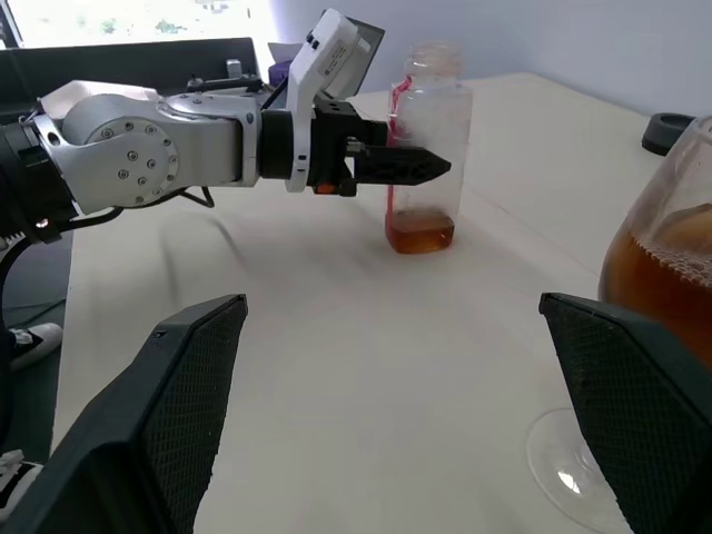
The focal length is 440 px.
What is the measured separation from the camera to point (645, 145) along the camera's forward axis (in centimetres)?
54.2

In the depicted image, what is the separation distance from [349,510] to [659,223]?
0.578 ft

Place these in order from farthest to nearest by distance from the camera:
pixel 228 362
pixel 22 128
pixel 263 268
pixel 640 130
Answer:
pixel 640 130, pixel 263 268, pixel 22 128, pixel 228 362

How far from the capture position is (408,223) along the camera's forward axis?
0.355m

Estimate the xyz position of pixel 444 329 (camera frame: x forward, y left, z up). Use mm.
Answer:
(300, -64, -43)

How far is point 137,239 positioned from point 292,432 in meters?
0.243

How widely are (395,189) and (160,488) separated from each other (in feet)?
0.979

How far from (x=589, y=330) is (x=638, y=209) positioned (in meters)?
0.089

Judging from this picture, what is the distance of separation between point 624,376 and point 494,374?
0.675 ft

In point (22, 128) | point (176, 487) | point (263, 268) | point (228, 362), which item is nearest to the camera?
point (176, 487)

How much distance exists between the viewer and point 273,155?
0.299 metres

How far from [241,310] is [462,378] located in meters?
0.199

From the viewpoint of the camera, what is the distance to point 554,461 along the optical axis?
0.742ft

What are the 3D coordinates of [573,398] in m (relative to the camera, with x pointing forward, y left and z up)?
(0.091, -0.046, -0.028)

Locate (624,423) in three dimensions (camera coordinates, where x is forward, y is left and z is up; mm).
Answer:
(73, -46, -26)

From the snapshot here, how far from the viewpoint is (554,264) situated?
0.358m

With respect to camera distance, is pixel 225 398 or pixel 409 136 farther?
pixel 409 136

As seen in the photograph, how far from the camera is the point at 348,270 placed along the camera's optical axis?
0.348 metres

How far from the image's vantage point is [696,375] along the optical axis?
0.065 metres

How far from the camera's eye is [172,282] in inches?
13.37

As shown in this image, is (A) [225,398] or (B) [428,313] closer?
(A) [225,398]

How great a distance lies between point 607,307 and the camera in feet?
0.283
